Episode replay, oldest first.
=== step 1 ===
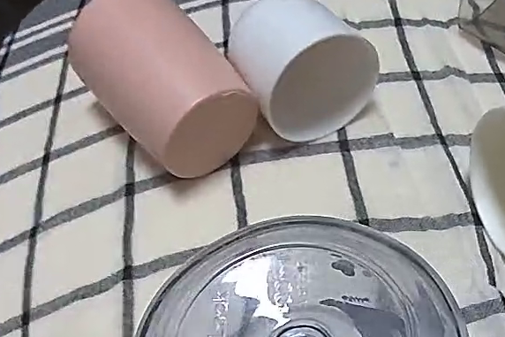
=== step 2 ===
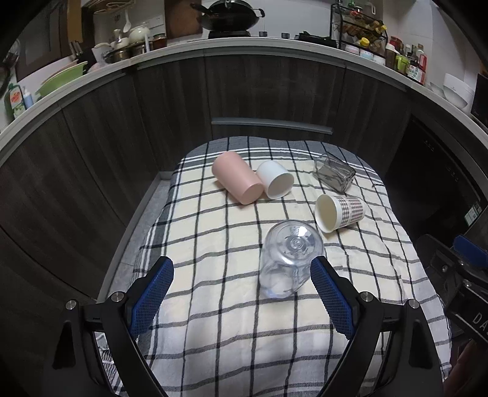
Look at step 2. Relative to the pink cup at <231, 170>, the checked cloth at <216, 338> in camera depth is closer.
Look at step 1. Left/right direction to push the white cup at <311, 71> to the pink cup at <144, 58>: left.
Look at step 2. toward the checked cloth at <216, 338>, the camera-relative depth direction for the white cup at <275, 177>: closer
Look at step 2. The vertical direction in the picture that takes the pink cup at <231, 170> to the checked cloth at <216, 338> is down.
